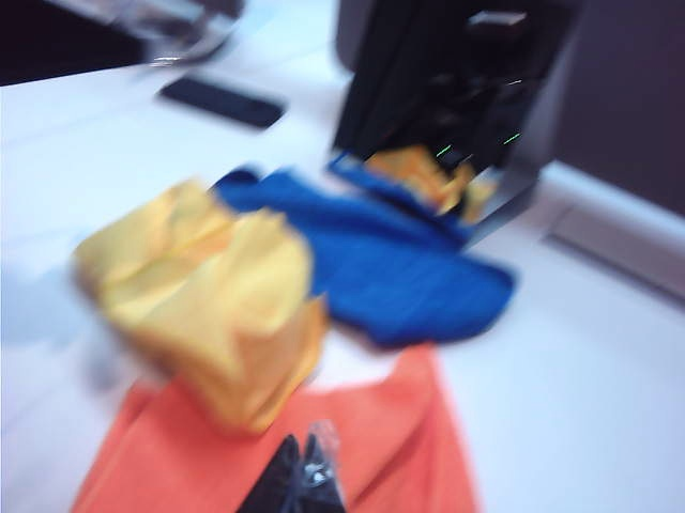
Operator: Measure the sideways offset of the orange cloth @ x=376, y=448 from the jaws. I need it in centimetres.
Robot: Should be 2.2 cm right.
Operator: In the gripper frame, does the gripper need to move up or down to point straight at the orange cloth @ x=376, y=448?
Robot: You'd move down.
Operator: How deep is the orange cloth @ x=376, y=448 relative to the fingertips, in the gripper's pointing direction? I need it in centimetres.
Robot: Something like 12.1 cm.
